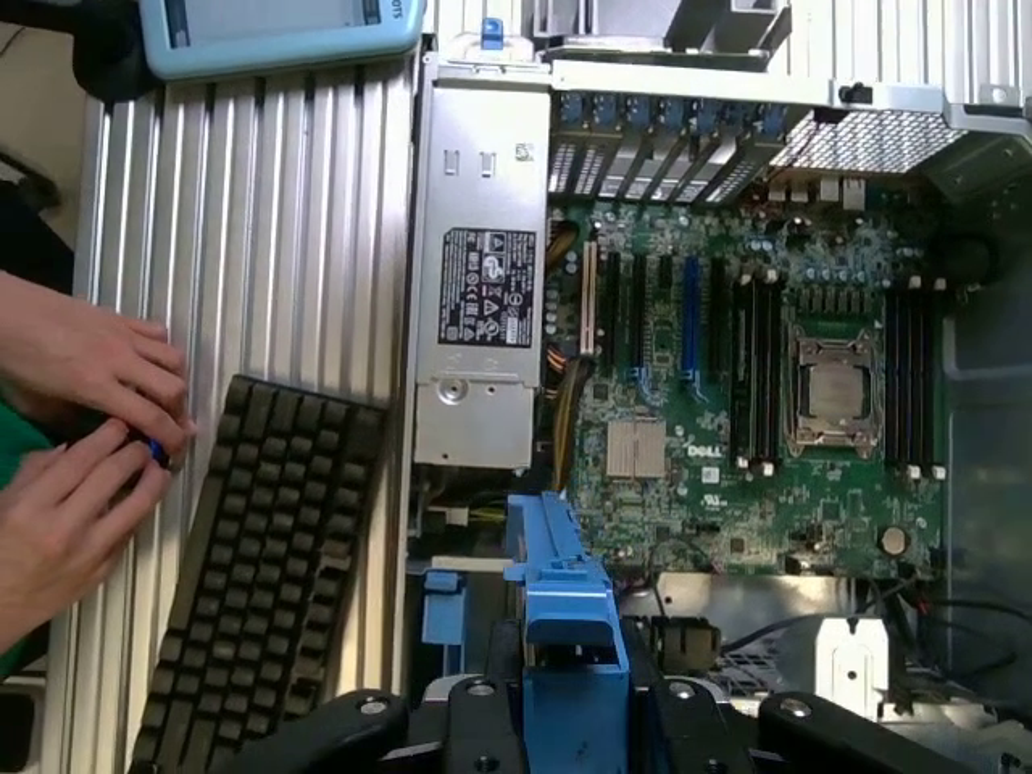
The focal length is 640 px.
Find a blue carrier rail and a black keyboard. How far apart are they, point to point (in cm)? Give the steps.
Blue carrier rail: at (566, 621), depth ≈ 11.0 cm
Black keyboard: at (258, 566), depth ≈ 47.7 cm
Gap in the image plane ≈ 22.2 cm
Depth gap = 47.7 − 11.0 = 36.7 cm
Total distance = √(gap in the image plane² + depth gap²) = √(22.2² + 36.7²) = 42.9 cm
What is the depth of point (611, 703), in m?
0.105
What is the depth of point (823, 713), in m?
0.091
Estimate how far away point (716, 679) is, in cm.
43.1
